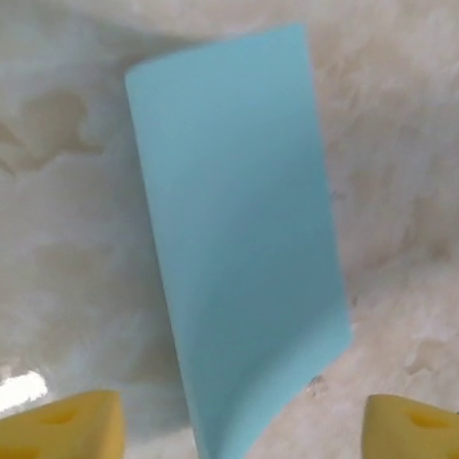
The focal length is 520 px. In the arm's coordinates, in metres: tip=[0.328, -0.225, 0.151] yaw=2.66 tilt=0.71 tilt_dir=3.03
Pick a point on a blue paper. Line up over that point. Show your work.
Blue paper: at (226, 122)
Spot straight below the gripper: (18, 256)
Error right in the picture ≈ 0.095 m
Error up in the picture ≈ 0.050 m
Picture right, in the arm's axes = (cos(yaw), sin(yaw)) = (cos(2.66), sin(2.66)) = (-0.886, 0.463)
Picture up, in the arm's axes = (-sin(yaw), cos(yaw)) = (-0.463, -0.886)
Move = error right · picture right + error up · picture up = 0.095 · (-0.886, 0.463) + 0.050 · (-0.463, -0.886) = (-0.107, 0.000) m
Goal = tip + move = (0.328, -0.225) + (-0.107, 0.000) = (0.221, -0.225) m
Length of the move = √((-0.107)² + 0.000²) = 0.107 m
Already lined up (within 0.02 m)? 0.107 ≥ 0.02, so no
